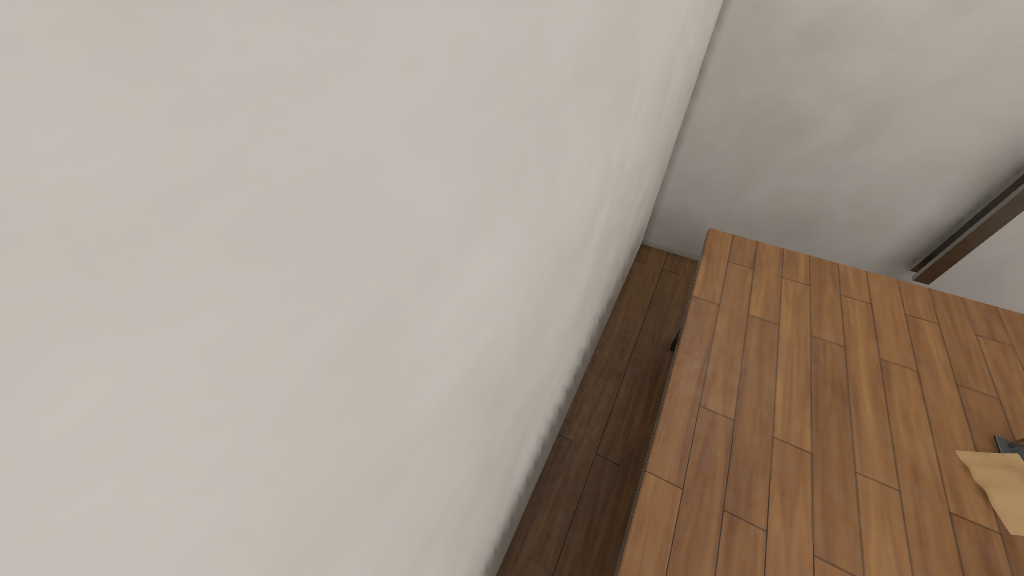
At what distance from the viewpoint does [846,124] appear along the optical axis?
1.723 m

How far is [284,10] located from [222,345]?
0.361ft

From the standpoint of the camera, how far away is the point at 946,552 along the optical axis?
33.71 inches

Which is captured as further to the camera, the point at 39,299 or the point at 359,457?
the point at 359,457

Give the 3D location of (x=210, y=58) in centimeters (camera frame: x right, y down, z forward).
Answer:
(-8.1, -6.1, 9.7)

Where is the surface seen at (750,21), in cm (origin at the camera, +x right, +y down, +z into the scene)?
(108.4, -121.1, 164.0)

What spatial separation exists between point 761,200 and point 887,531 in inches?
69.25

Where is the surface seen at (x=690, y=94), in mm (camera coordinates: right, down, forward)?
(921, -998, 1862)

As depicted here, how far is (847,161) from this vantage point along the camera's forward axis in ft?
5.957

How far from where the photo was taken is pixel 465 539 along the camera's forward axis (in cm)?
63.5

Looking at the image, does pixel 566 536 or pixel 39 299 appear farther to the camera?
pixel 566 536

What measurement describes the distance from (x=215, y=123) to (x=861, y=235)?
2793 mm

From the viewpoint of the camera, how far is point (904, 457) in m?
0.995

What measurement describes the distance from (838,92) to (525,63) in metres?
2.188

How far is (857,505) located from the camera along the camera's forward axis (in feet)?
3.026

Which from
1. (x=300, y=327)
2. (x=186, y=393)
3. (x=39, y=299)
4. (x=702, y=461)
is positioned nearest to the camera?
(x=39, y=299)

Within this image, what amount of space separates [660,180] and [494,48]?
2.173 metres

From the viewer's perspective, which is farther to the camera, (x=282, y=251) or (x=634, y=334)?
(x=634, y=334)

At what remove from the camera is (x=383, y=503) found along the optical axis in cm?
28.7

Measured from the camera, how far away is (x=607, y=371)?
2040 mm

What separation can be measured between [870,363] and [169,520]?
1.684 m

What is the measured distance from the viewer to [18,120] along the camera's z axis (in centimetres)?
7.3

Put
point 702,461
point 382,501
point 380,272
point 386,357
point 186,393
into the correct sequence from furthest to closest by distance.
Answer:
1. point 702,461
2. point 382,501
3. point 386,357
4. point 380,272
5. point 186,393
